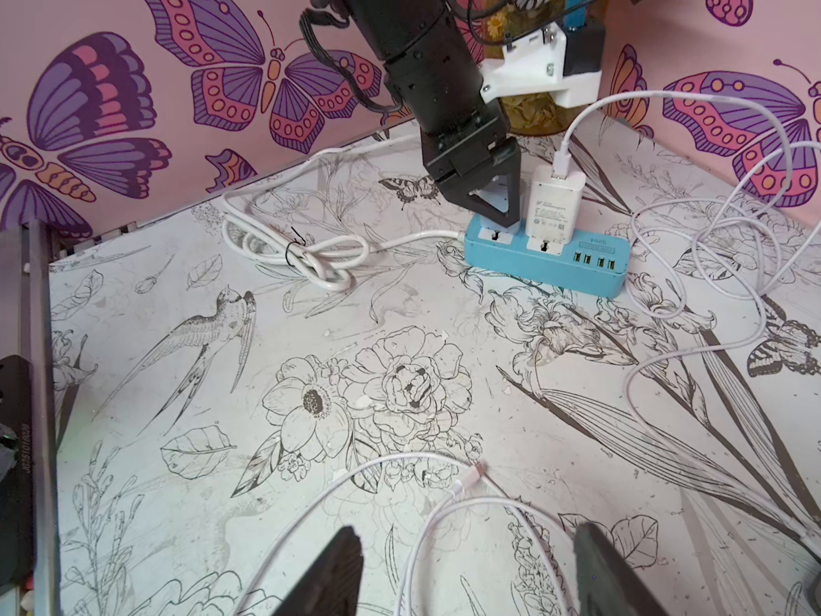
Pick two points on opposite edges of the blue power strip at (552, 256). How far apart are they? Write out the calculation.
Real size ≈ 15.4 cm
Endpoints: (464, 239), (625, 270)
Size in pixels = √((625 − 464)² + (270 − 239)²) = 164 px
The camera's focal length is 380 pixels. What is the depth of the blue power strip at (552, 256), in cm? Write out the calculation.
Distance from the camera = focal length × real size ÷ size in pixels = 380 × 15.4 ÷ 164 = 35.7 cm
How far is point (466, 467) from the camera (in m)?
0.277
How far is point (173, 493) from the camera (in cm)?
28.1
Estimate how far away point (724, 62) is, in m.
0.441
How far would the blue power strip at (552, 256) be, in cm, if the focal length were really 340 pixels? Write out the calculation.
Distance from the camera = focal length × real size ÷ size in pixels = 340 × 15.4 ÷ 164 = 31.9 cm
